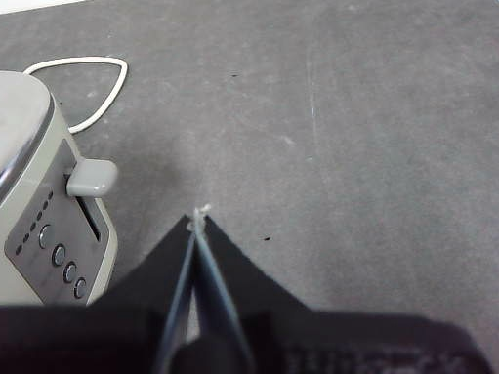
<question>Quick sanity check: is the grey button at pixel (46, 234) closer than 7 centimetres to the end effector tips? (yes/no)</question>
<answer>No.</answer>
